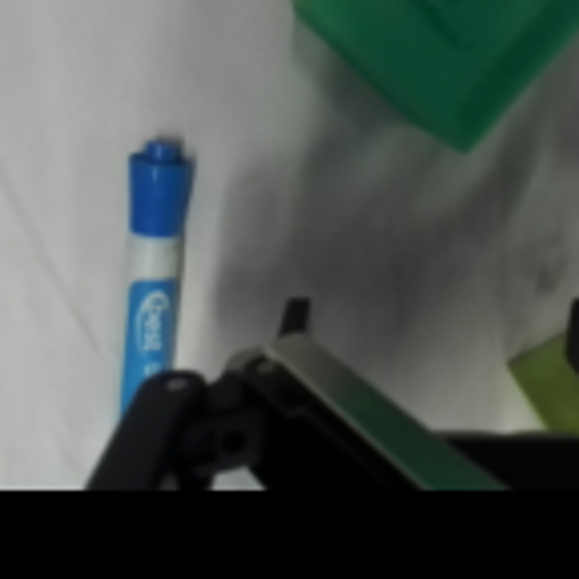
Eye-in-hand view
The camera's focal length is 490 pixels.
How far into the scene is the blue pen @ (x=150, y=279), counting from the camera (m)? Format: JSON

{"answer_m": 0.167}

Estimate the distance between the camera and the green cube @ (x=444, y=50). Report lengths in m. Format: JSON

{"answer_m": 0.108}

In this picture, how far from the camera is the surface at (x=311, y=94) (m)? Format: JSON

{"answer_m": 0.157}

The surface at (x=58, y=335): more than 0.09 metres from the lens or not? Format: JSON

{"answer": true}

How far would I have to move to get from the green cube @ (x=444, y=50) to the surface at (x=568, y=259) in a straight line (m)? Format: JSON

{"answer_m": 0.108}

How much is the distance from the surface at (x=516, y=190) to the surface at (x=58, y=335) (m)? Format: JSON

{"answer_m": 0.177}

